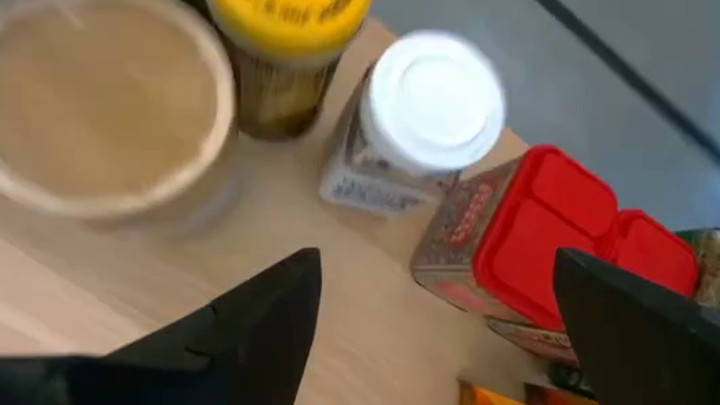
Q: Relative to the tan-lidded jar at column 100, row 135, is the white-lidded jar at column 422, row 123 on the left or the right in the image?
A: right
Q: How should the white-lidded jar at column 422, row 123 be displaced, using the camera's left/right, up/down and forward/back directions, so that it sits where the lid at column 434, row 100 is?
A: right: 0.4 cm, up: 0.8 cm, forward: 0.2 cm
